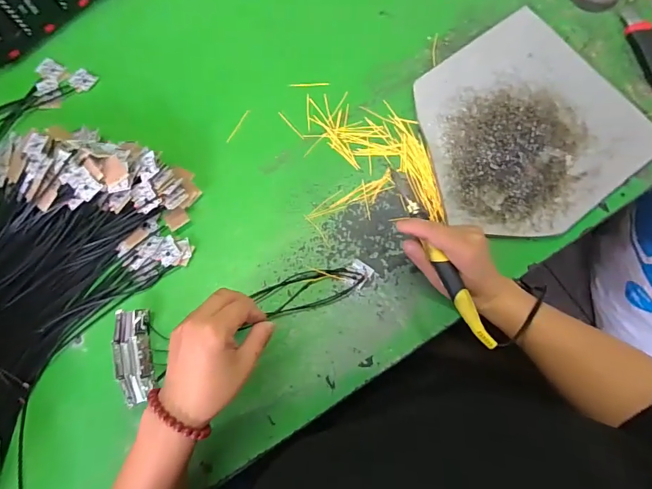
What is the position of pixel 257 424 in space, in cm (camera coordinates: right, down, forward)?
(-7.3, 19.2, 43.6)

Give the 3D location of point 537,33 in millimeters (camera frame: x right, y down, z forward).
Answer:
(285, -284, 550)

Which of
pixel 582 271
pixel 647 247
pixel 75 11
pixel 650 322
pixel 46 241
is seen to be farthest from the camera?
pixel 582 271

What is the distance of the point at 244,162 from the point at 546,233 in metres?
0.372

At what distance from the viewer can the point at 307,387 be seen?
1.466ft

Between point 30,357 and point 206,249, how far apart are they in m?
0.224

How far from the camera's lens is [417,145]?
1.689ft

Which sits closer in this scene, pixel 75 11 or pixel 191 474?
pixel 191 474

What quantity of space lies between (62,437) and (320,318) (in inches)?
12.14

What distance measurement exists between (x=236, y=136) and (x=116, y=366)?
304 millimetres

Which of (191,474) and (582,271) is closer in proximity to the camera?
(191,474)

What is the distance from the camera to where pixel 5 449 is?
1.444 ft

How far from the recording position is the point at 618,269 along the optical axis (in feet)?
3.128

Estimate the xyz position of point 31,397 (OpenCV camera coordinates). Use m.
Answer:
(-0.323, 0.168, 0.449)

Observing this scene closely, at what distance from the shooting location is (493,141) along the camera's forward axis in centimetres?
50.3

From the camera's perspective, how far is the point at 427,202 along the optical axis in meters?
0.498

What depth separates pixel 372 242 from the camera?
0.488 metres

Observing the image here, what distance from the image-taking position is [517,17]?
55.3 centimetres

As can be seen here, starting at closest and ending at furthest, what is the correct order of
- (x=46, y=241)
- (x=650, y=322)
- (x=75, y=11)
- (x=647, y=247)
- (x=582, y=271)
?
(x=46, y=241) < (x=75, y=11) < (x=647, y=247) < (x=650, y=322) < (x=582, y=271)

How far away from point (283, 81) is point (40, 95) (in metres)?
0.324

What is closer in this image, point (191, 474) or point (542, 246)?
point (191, 474)

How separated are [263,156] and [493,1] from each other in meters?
0.396

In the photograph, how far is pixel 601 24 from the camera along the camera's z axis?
55.3 centimetres
